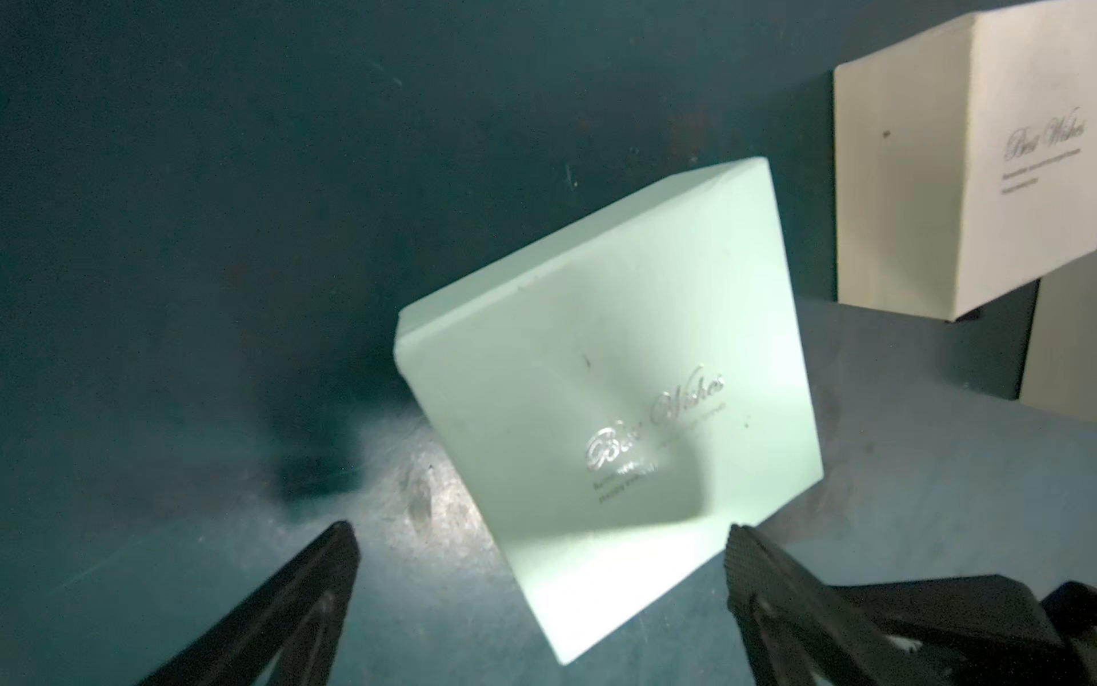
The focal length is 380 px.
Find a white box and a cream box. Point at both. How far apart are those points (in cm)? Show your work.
White box: at (965, 160), depth ~ 10.6 cm
Cream box: at (603, 365), depth ~ 8.3 cm
Gap across the image ~ 11.7 cm
Depth gap = 10.6 - 8.3 = 2.3 cm
Straight-line distance = sqrt(gap across the image**2 + depth gap**2) = sqrt(11.7**2 + 2.3**2) = 11.9 cm
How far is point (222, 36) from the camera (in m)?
0.080
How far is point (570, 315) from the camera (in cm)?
8.0
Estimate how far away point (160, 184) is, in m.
0.082
